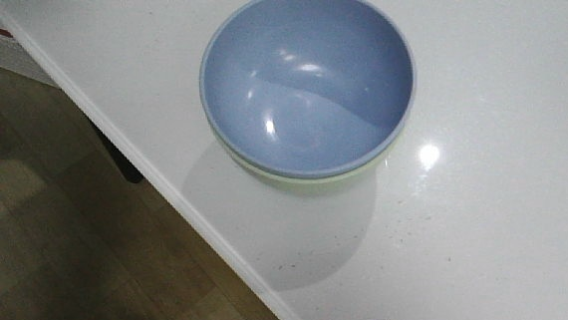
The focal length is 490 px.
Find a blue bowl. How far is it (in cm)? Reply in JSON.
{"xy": [306, 80], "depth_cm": 36.3}
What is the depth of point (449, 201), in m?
0.353
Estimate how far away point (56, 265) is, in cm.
121.1
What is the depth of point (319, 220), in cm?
34.6
